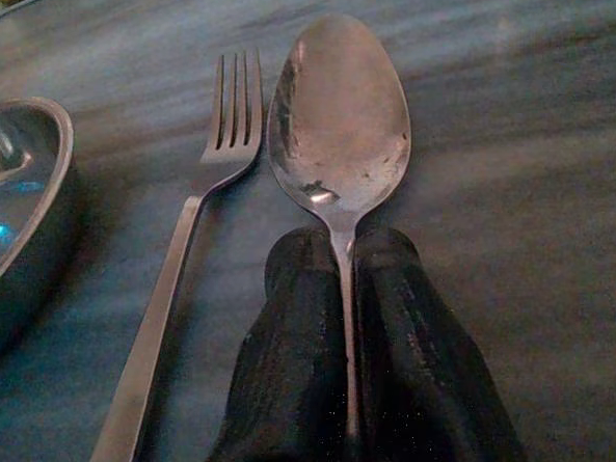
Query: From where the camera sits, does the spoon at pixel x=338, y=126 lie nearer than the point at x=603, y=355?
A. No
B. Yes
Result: A
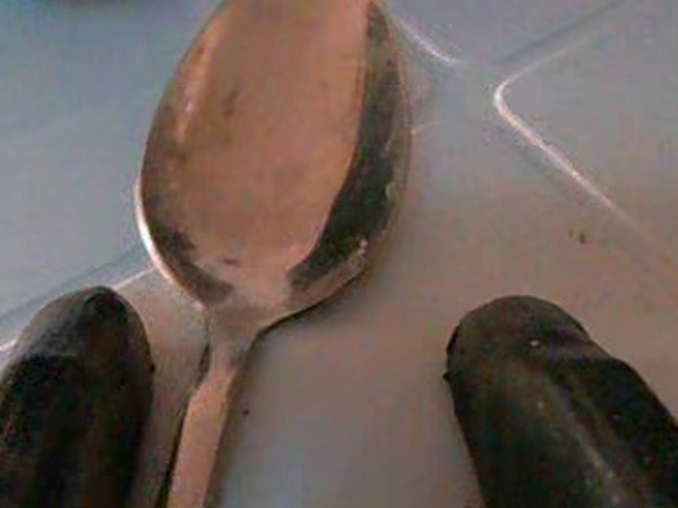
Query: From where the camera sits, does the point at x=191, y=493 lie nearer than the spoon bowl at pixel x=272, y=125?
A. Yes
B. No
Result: A
